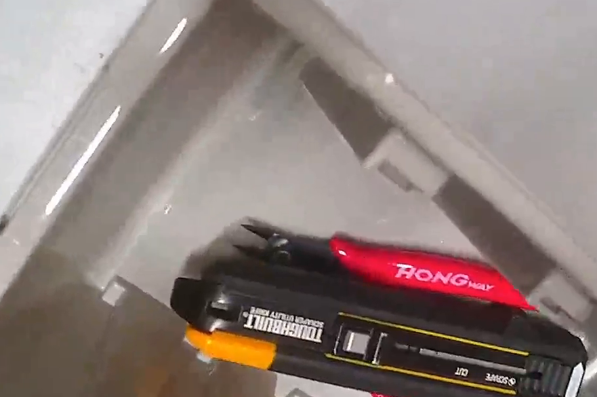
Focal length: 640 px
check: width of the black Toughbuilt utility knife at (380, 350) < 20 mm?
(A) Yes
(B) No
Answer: (B)
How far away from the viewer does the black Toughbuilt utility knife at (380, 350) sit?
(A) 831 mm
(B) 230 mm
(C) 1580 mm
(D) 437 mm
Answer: (B)
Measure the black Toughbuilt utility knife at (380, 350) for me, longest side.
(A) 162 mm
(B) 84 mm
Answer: (A)
